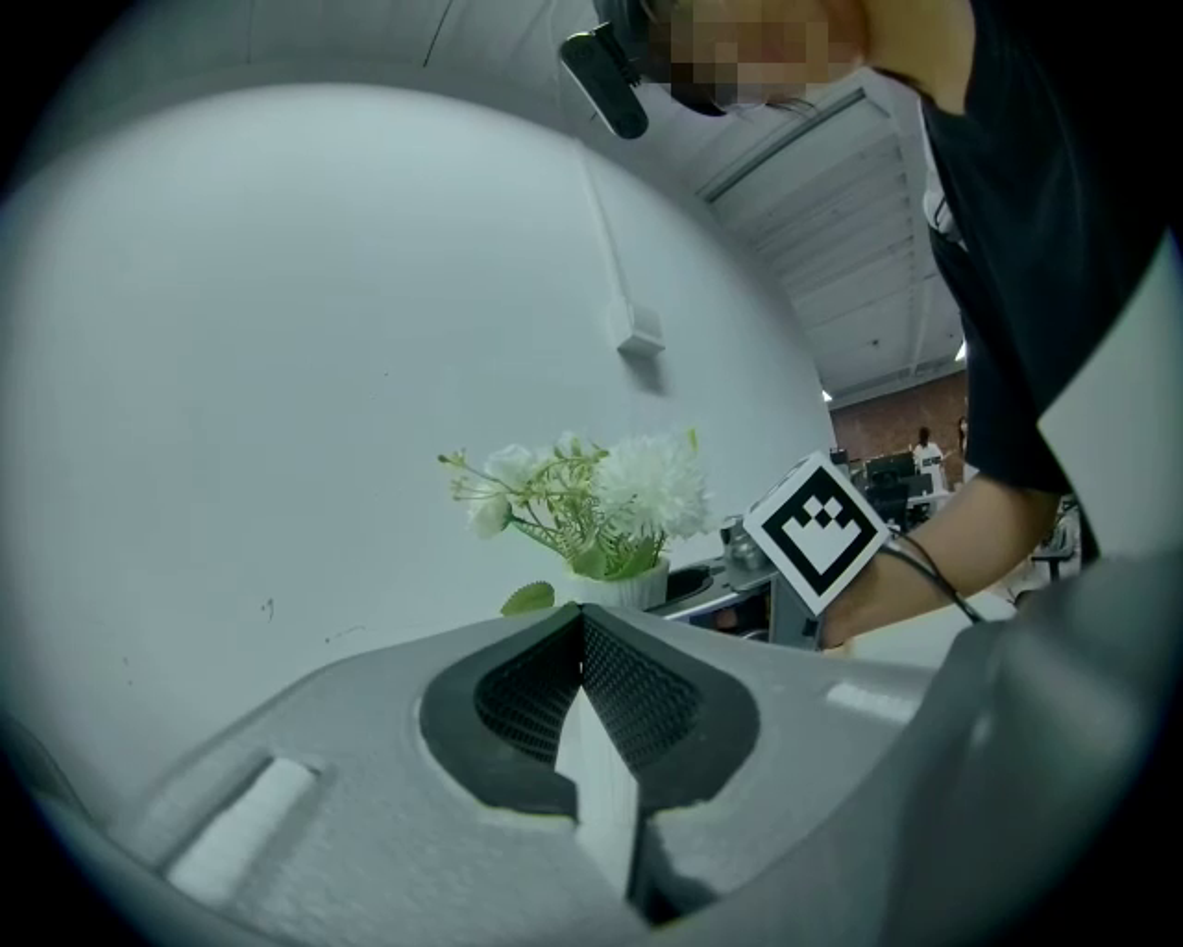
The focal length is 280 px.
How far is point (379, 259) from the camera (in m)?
0.254
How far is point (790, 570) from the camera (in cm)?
12.4
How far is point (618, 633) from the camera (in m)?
0.084
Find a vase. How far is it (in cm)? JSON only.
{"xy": [642, 592], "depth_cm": 16.6}
